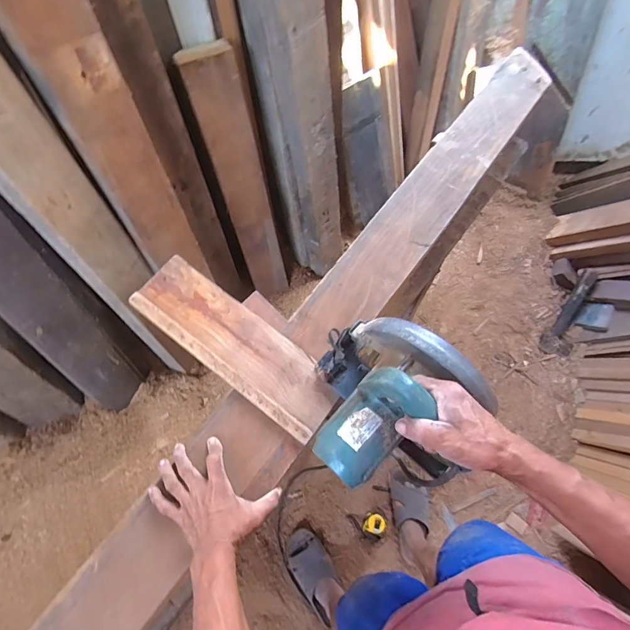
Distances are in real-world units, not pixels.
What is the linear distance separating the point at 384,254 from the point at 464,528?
58.8cm

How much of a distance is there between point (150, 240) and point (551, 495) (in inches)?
31.61

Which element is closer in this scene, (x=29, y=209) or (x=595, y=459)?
(x=29, y=209)

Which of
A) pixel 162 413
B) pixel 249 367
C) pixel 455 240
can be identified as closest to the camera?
pixel 249 367

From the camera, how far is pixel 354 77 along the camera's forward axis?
3.332 feet

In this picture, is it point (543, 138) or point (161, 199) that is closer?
point (161, 199)

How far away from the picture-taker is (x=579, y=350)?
133.7cm

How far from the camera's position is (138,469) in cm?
103.7

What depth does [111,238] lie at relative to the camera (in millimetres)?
824

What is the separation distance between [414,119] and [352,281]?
81.5 cm

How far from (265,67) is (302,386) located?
2.187 ft

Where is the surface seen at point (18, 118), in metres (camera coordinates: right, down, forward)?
(-0.470, -0.313, 0.607)

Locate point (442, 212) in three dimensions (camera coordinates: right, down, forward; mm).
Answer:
(241, -195, 721)

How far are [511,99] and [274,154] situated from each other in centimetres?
55.3

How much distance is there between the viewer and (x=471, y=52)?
106.8cm

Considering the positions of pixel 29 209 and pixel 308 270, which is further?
pixel 308 270

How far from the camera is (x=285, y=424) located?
1.952 ft

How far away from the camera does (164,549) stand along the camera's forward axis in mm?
557

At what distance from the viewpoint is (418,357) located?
49.0 cm

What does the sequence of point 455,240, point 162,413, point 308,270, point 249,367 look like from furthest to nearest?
point 308,270, point 162,413, point 455,240, point 249,367

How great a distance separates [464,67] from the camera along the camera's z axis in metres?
1.089

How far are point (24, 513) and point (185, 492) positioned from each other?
748mm

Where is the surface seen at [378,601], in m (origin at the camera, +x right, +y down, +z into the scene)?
(0.108, 0.490, 0.646)
